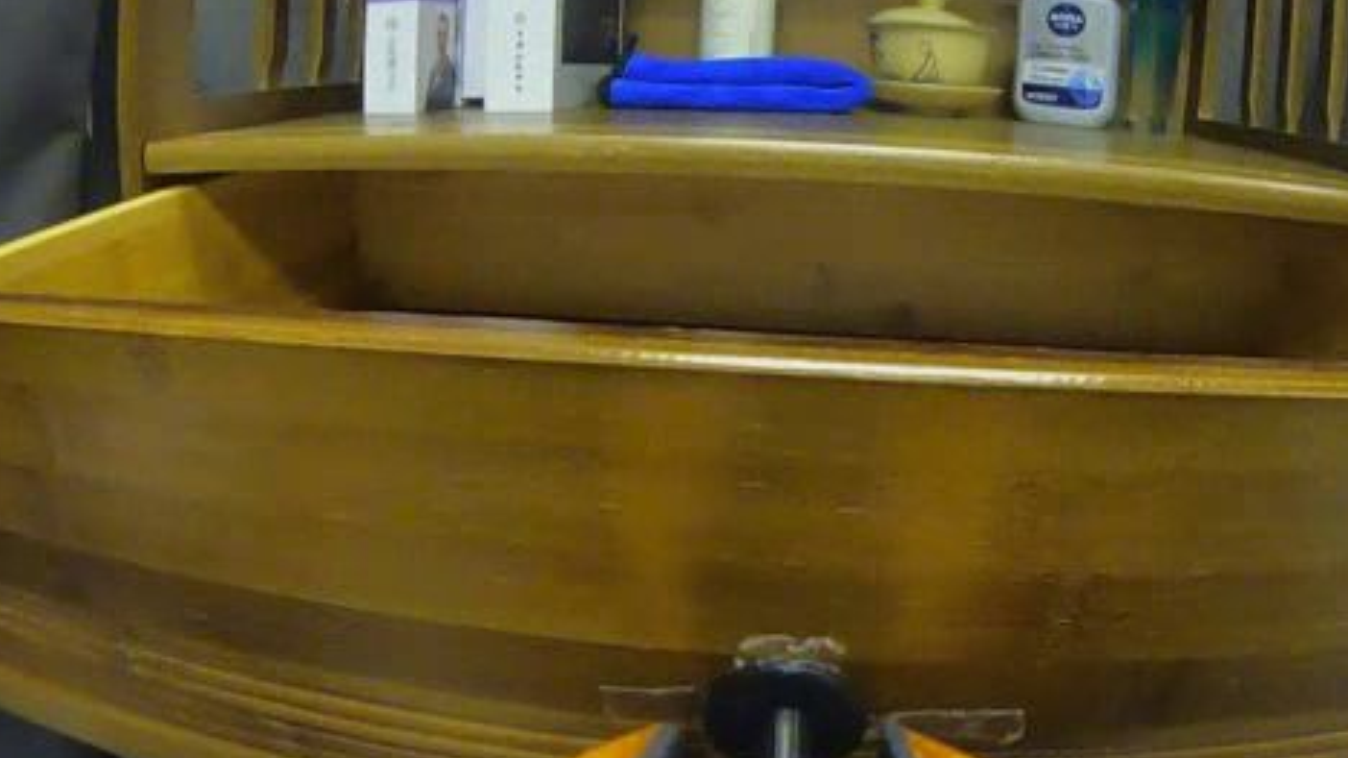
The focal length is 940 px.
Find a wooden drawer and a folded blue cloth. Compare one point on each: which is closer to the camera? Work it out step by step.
Wooden drawer: at (784, 508), depth ~ 13.5 cm
Folded blue cloth: at (738, 79), depth ~ 46.1 cm
Compare the depths: 13.5 < 46.1
Closer: wooden drawer
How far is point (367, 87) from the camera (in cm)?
41.3
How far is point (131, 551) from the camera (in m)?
0.141
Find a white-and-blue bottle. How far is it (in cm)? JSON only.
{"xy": [1067, 38], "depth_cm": 51.0}
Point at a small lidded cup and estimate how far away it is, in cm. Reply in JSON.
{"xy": [934, 47], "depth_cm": 49.5}
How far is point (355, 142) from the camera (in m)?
0.301
